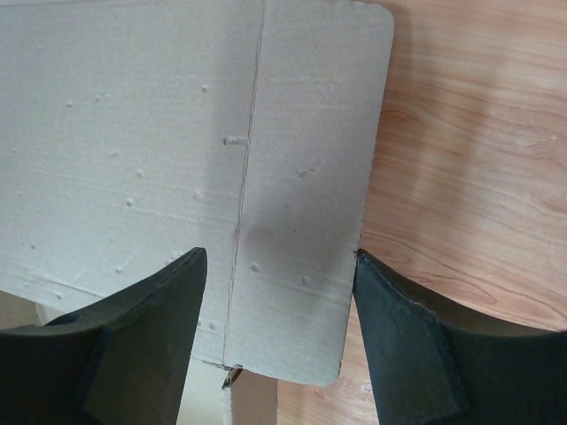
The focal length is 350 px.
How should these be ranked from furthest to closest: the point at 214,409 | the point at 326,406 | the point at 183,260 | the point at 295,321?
the point at 214,409
the point at 326,406
the point at 295,321
the point at 183,260

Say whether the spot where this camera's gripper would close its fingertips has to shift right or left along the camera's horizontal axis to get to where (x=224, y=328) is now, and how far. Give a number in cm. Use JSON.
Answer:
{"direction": "left", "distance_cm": 2.1}

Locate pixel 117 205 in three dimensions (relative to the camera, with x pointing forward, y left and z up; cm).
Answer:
(19.0, 9.1, 0.3)

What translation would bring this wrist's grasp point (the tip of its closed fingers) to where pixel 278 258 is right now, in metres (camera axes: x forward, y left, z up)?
(0.007, -0.005, -0.002)

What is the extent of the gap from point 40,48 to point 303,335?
8.78 inches

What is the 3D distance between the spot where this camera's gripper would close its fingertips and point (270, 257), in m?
0.008

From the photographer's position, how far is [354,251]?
0.14 metres

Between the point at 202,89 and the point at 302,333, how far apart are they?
124mm

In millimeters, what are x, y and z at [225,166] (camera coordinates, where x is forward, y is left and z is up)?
(163, 26, 21)

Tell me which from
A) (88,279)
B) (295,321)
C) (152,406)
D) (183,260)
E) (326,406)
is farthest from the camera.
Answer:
(326,406)

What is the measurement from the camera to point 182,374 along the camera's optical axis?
4.62 inches

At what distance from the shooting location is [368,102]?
0.14 m

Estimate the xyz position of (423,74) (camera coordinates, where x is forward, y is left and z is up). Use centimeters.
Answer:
(14.4, -6.0, 5.7)

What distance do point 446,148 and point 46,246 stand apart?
0.767 ft

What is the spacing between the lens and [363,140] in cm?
13.9

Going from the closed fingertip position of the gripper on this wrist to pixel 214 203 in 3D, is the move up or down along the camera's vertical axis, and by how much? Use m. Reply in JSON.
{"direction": "up", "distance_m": 0.023}

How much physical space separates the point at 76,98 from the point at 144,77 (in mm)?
51

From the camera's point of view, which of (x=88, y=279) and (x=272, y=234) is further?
(x=88, y=279)

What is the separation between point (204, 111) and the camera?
166 mm

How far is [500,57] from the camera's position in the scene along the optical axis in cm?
13.2

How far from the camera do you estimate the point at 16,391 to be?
0.05 meters

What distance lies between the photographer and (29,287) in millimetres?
221

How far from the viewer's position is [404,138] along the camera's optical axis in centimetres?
15.6

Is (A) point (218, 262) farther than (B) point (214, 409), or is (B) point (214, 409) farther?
(B) point (214, 409)

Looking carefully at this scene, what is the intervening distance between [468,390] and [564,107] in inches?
4.93

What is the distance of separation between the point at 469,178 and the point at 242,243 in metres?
0.11
